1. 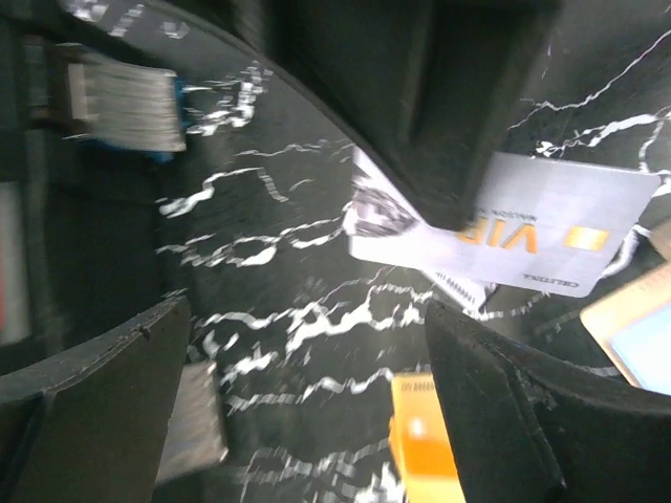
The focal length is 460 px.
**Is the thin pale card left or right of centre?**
Right

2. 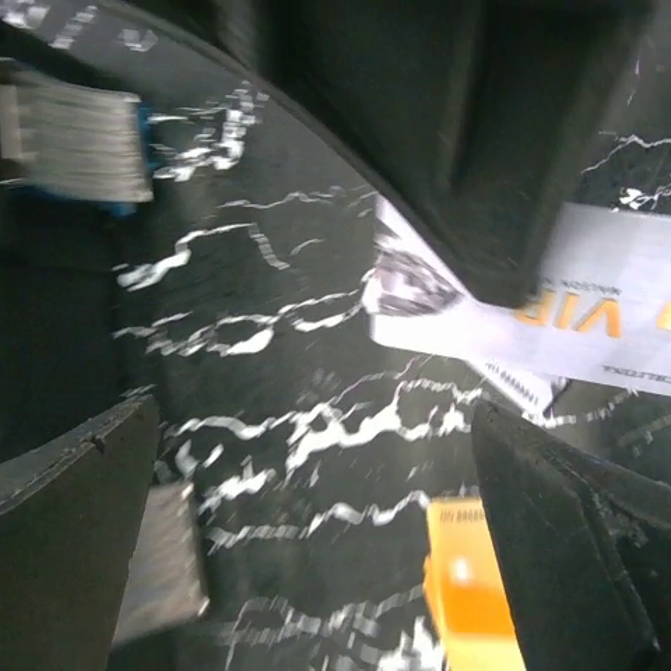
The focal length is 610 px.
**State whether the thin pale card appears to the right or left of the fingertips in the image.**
Right

